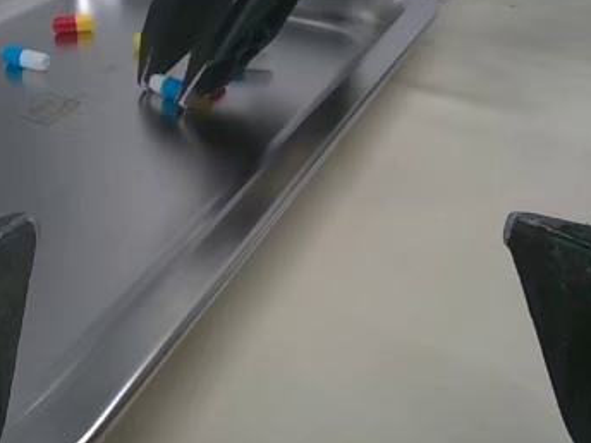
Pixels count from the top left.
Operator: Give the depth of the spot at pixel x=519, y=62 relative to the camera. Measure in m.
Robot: 0.294 m
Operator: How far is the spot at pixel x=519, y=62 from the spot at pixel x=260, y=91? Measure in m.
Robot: 0.114 m
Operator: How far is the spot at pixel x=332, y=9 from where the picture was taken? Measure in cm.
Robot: 31.7 cm
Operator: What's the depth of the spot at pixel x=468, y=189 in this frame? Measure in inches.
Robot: 8.4 in
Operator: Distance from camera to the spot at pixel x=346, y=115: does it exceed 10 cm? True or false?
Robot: true
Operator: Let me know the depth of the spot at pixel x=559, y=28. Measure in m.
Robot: 0.328 m
